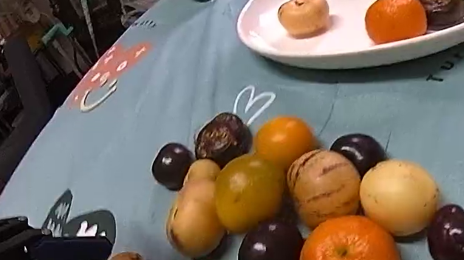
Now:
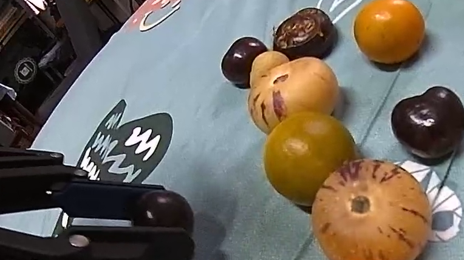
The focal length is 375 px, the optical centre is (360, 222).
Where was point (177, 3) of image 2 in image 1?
[113, 84]
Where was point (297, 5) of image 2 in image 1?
[217, 103]
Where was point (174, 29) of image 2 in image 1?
[111, 115]
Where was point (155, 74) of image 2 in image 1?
[96, 165]
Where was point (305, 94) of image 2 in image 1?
[218, 216]
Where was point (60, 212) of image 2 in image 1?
out of view
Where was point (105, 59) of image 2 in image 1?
[50, 138]
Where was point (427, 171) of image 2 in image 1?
out of view
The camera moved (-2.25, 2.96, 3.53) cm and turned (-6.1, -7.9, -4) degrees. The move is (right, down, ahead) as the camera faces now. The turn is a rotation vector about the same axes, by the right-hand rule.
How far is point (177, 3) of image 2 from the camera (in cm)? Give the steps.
Match in image 1: (113, 84)
Lens distortion: too large to triangulate
Estimated depth ≈ 35.5 cm
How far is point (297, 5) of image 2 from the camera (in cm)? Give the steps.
Match in image 1: (217, 103)
Lens distortion: too large to triangulate
Estimated depth ≈ 25.1 cm
